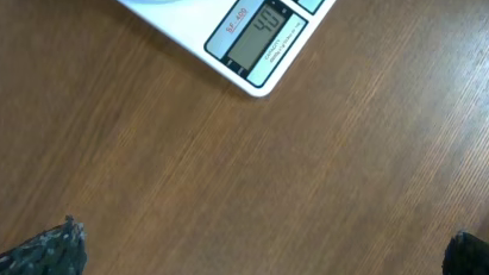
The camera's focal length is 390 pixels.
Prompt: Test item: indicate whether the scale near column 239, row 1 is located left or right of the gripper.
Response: Left.

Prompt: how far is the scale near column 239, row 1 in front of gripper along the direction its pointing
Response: Roughly 240 mm.

